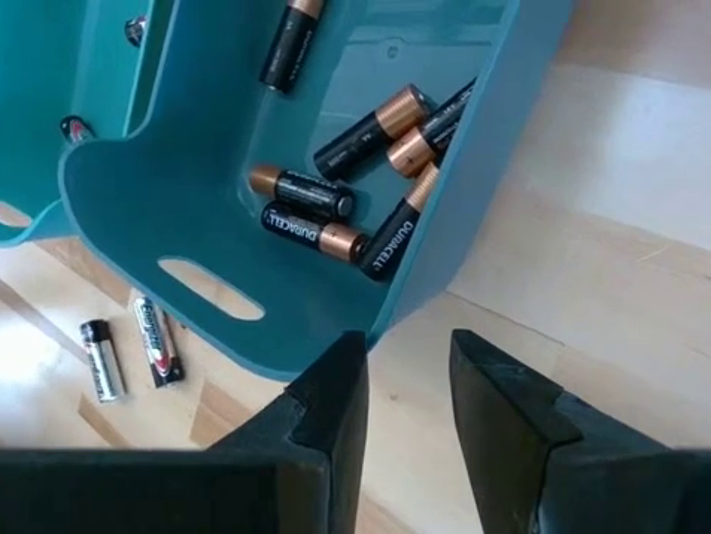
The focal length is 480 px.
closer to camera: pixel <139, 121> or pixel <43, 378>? pixel <139, 121>
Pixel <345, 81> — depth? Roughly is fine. about 0.20 meters
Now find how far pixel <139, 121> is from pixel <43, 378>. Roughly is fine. about 0.24 meters
